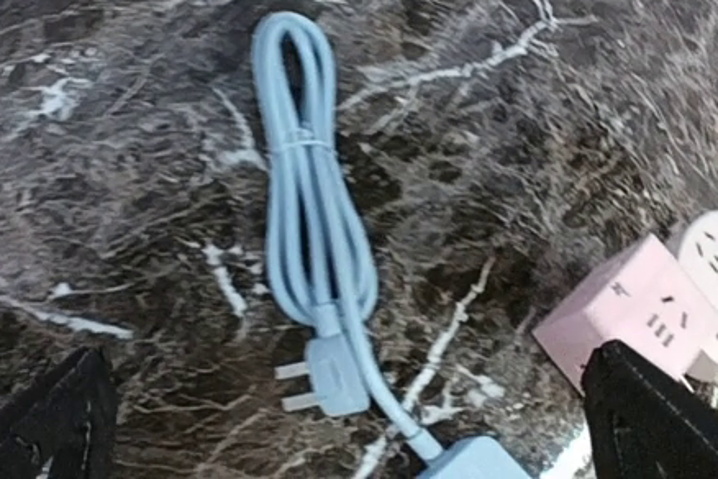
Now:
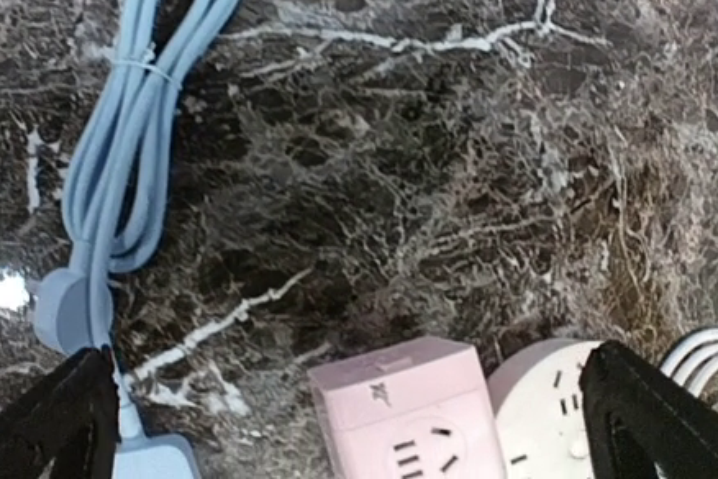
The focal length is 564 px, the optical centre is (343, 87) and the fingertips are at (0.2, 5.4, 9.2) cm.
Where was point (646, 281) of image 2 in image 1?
[708, 170]
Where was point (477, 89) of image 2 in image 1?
[533, 82]
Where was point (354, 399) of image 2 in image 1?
[607, 302]
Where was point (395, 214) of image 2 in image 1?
[528, 191]
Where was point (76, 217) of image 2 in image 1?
[299, 291]
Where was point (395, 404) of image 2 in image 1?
[632, 292]
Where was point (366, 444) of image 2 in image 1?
[630, 330]
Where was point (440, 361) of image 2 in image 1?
[640, 252]
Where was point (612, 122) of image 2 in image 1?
[629, 71]
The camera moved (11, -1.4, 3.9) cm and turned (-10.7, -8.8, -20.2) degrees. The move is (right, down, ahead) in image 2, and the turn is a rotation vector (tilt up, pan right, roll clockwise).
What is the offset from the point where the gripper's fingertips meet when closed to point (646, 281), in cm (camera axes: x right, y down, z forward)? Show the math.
Match in image 1: (708, 170)
Lens distortion: too large to triangulate
Depth: about 26.8 cm
Right of the camera: about 16.8 cm
Down from the camera: about 10.7 cm
Offset = (right, down, depth) - fingertips = (16.8, 10.7, 26.8) - (0.2, 5.4, 9.2) = (16.6, 5.3, 17.6) cm
Between the fingers? no
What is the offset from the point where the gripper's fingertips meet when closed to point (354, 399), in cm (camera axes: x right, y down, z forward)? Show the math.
Match in image 1: (607, 302)
Lens distortion: too large to triangulate
Depth: about 17.4 cm
Right of the camera: about 0.4 cm
Down from the camera: about 10.7 cm
Offset = (right, down, depth) - fingertips = (0.4, 10.7, 17.4) - (0.2, 5.4, 9.2) = (0.2, 5.3, 8.2) cm
Between the fingers? no
